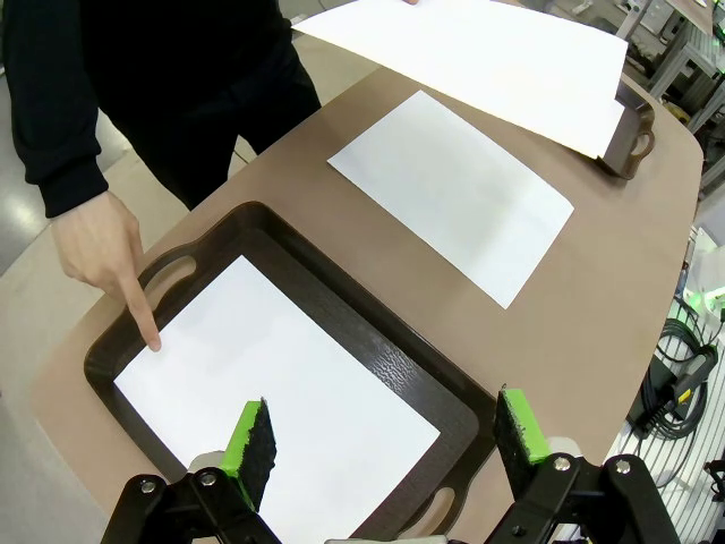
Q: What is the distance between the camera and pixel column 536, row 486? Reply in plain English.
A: Pixel column 536, row 486 sits about 8 cm away.
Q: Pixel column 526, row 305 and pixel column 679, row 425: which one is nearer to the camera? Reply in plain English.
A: I'd say pixel column 526, row 305.
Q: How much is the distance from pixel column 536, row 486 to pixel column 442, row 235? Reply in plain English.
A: The distance is about 44 cm.
